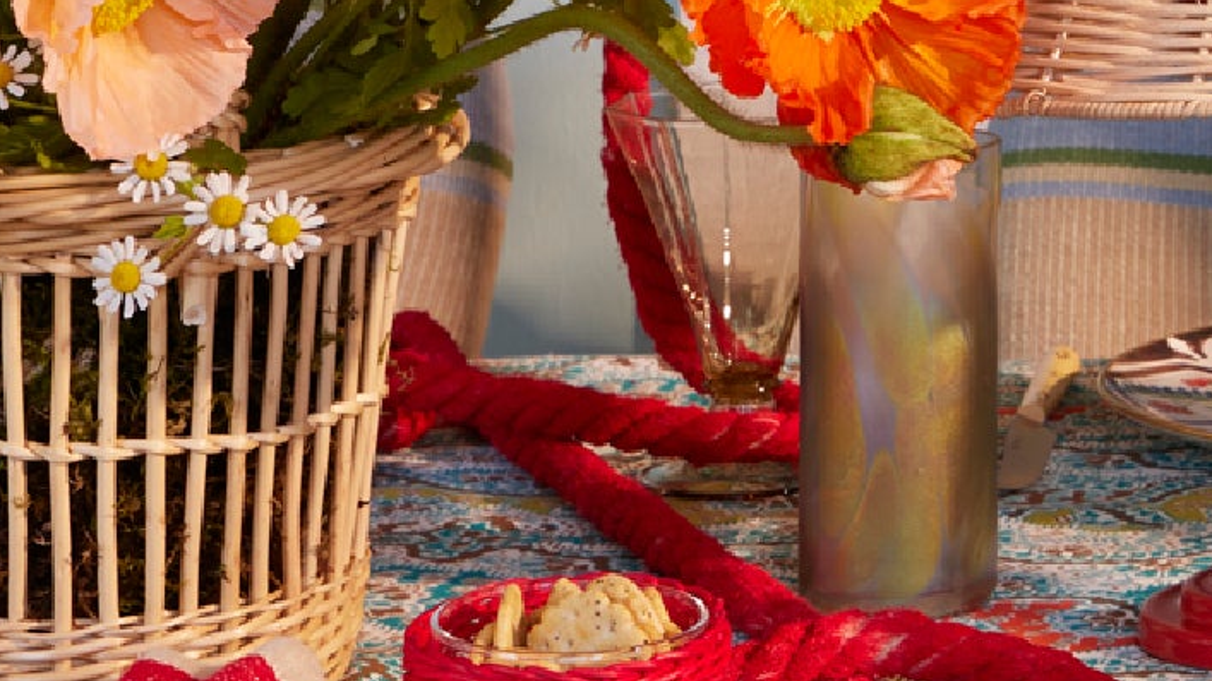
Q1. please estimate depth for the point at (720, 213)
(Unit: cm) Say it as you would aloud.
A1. one hundred sixty-one centimetres

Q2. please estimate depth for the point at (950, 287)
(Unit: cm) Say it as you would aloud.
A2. one hundred forty-three centimetres

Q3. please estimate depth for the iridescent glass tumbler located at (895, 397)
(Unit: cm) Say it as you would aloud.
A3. one hundred forty-four centimetres

